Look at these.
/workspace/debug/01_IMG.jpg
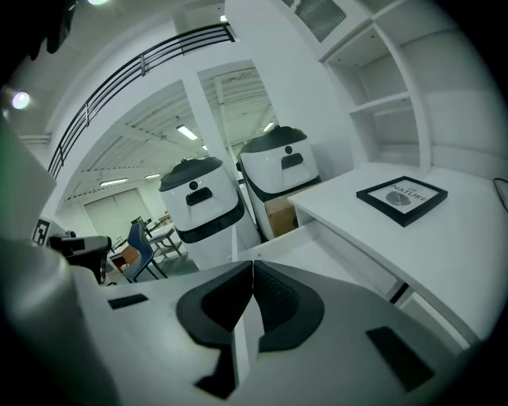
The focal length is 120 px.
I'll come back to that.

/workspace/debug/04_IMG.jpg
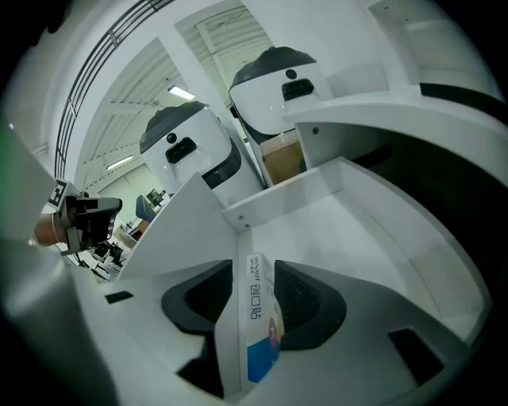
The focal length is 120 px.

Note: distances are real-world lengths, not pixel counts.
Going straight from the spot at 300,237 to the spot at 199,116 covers 68.2 cm.
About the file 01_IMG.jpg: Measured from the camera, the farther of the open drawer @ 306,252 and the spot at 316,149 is the spot at 316,149.
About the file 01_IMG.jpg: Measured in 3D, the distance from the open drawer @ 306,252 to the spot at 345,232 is 25.7 cm.
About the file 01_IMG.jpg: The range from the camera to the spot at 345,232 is 18.1 cm.
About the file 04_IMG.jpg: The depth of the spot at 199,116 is 50.0 cm.
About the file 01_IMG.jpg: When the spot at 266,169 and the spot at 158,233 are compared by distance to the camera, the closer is the spot at 266,169.
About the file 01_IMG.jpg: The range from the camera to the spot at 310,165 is 77.2 cm.
